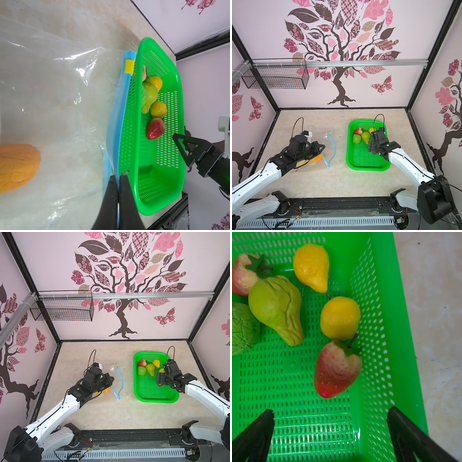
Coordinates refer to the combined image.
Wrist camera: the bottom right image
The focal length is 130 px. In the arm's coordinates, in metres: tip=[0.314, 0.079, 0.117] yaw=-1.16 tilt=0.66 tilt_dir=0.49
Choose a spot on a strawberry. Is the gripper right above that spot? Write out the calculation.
Strawberry: at (336, 369)
Spot straight below the gripper: (332, 394)
Error right in the image ≈ 0.005 m
Error up in the image ≈ 0.029 m
Image right, in the arm's axes = (cos(yaw), sin(yaw)) = (cos(-1.16), sin(-1.16)) = (0.399, -0.917)
Image up, in the arm's axes = (-sin(yaw), cos(yaw)) = (0.917, 0.399)
Move = error right × image right + error up × image up = 0.005 × (0.399, -0.917) + 0.029 × (0.917, 0.399) = (0.029, 0.007) m
Target = tip + move = (0.314, 0.079) + (0.029, 0.007) = (0.343, 0.086) m
Distance to move = √(0.029² + 0.007²) = 0.030 m
Lined up (within 0.02 m)? 0.030 ≥ 0.02, so no
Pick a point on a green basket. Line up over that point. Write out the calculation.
Green basket: at (398, 331)
Spot straight below the gripper: (332, 394)
Error right in the image ≈ 0.059 m
Error up in the image ≈ 0.060 m
Image right, in the arm's axes = (cos(yaw), sin(yaw)) = (cos(-1.16), sin(-1.16)) = (0.399, -0.917)
Image up, in the arm's axes = (-sin(yaw), cos(yaw)) = (0.917, 0.399)
Move = error right × image right + error up × image up = 0.059 × (0.399, -0.917) + 0.060 × (0.917, 0.399) = (0.079, -0.030) m
Target = tip + move = (0.314, 0.079) + (0.079, -0.030) = (0.393, 0.049) m
Distance to move = √(0.079² + (-0.030)²) = 0.085 m
Lined up before moving (within 0.02 m)? 0.085 ≥ 0.02, so no
